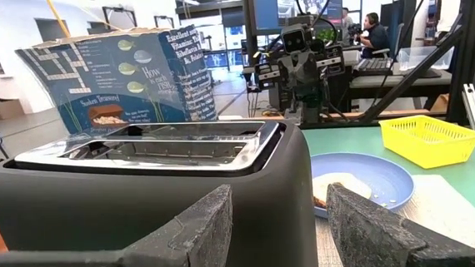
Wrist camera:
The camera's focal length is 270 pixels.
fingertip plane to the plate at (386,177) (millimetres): 306
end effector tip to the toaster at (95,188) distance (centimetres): 12.1
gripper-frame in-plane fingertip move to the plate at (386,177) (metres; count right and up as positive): (0.197, -0.134)
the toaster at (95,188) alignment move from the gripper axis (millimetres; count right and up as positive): (-109, -20)
